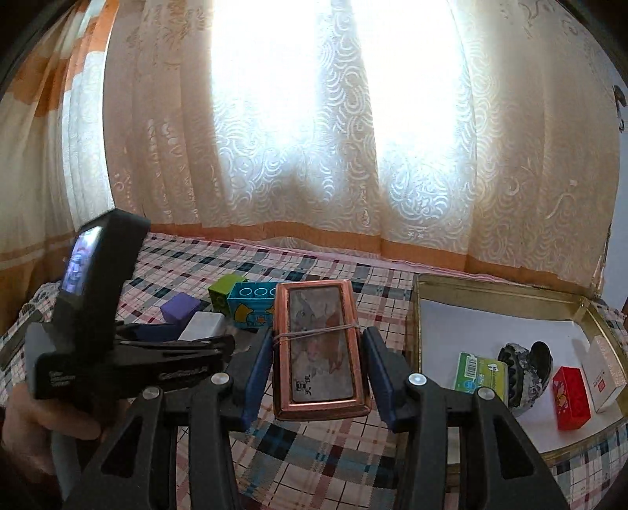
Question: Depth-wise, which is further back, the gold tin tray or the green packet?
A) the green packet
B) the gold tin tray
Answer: B) the gold tin tray

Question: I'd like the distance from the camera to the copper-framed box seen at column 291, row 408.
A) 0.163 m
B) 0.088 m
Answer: B) 0.088 m

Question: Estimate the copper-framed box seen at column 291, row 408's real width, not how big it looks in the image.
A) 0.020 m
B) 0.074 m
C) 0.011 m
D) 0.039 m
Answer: D) 0.039 m

